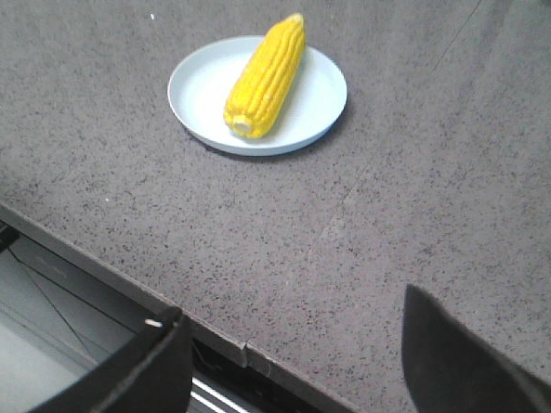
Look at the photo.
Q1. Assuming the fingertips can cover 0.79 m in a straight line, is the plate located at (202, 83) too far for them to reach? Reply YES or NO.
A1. NO

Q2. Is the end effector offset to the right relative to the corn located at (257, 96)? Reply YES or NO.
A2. YES

